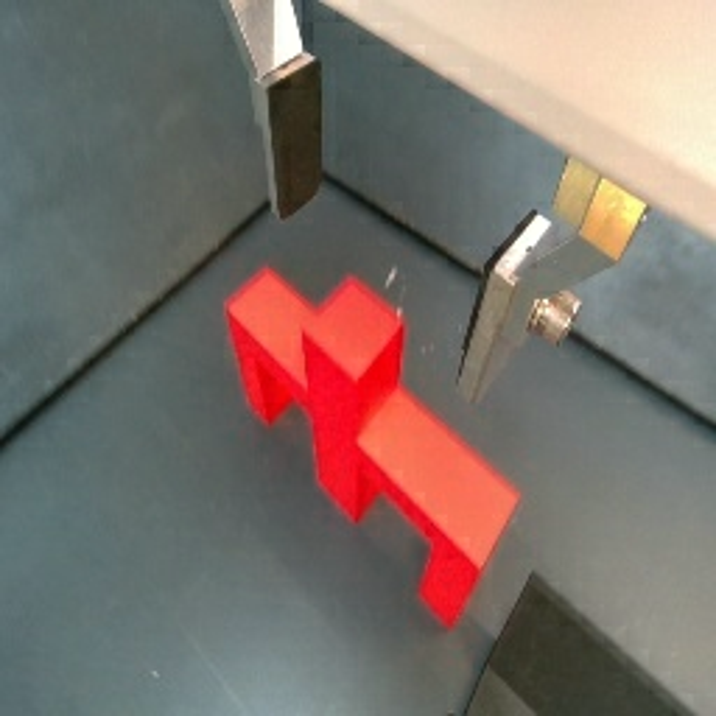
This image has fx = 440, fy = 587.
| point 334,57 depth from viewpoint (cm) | 34.9 |
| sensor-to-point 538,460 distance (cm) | 26.1 |
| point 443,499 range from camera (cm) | 17.8 |
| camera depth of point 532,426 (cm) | 27.2 |
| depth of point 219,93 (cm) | 34.8 |
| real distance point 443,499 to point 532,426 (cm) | 12.2 |
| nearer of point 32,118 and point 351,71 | point 32,118 |
